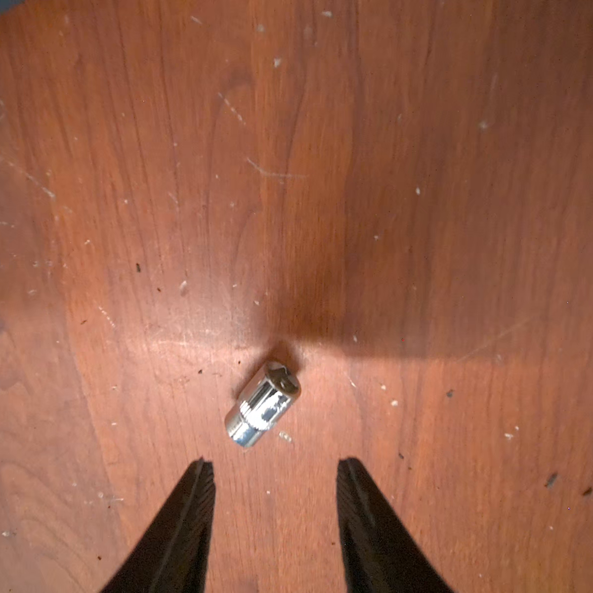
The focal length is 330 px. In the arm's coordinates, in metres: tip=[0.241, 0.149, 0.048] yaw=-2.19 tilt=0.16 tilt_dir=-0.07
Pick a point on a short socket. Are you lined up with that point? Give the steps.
Short socket: pixel (272, 392)
Going straight down, the gripper lands at: (292, 395)
Error right in the picture: about -0.006 m
Error up in the picture: about 0.013 m
Picture right, in the arm's axes = (cos(yaw), sin(yaw)) = (cos(-2.19), sin(-2.19)) = (-0.580, -0.814)
Picture up, in the arm's axes = (-sin(yaw), cos(yaw)) = (0.814, -0.580)
Move = error right * picture right + error up * picture up = -0.006 * (-0.580, -0.814) + 0.013 * (0.814, -0.580) = (0.014, -0.003) m
New position = tip + move = (0.241, 0.149) + (0.014, -0.003) = (0.255, 0.146) m
Distance to move = sqrt(0.014^2 + (-0.003)^2) = 0.014 m
Lined up (within 0.02 m)? 0.014 < 0.02, so yes
